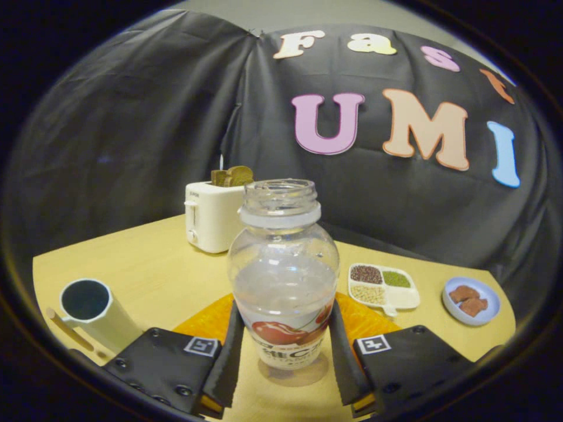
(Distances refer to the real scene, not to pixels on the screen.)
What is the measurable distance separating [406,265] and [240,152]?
100.5 cm

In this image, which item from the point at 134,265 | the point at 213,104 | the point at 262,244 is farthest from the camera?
the point at 213,104

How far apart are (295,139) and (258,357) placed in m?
0.859

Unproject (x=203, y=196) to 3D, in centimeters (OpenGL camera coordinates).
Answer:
(-17.1, 3.7, -39.9)

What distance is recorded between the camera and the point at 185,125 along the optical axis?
84.9cm

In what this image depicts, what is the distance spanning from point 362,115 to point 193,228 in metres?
0.719

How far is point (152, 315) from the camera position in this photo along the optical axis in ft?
0.693

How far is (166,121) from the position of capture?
75.0 centimetres

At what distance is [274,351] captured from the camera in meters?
0.099

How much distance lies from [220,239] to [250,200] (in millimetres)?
367

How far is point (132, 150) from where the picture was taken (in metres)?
0.661

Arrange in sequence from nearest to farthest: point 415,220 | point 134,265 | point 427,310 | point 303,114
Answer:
point 427,310 → point 134,265 → point 415,220 → point 303,114

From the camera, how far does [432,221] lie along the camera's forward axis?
1.714ft

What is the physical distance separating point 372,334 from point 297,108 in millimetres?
928

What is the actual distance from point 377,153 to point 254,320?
2.292ft

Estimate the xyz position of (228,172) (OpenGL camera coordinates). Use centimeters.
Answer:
(-13.9, 11.8, -48.3)

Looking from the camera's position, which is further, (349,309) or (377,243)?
(377,243)

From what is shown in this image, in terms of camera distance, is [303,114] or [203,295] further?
[303,114]

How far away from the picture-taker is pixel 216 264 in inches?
15.07

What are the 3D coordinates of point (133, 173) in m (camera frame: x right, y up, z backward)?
(-0.710, 0.216, -0.703)

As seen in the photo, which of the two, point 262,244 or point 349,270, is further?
point 349,270

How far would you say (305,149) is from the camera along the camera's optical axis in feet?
2.569

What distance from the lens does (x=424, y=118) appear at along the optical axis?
0.462 metres
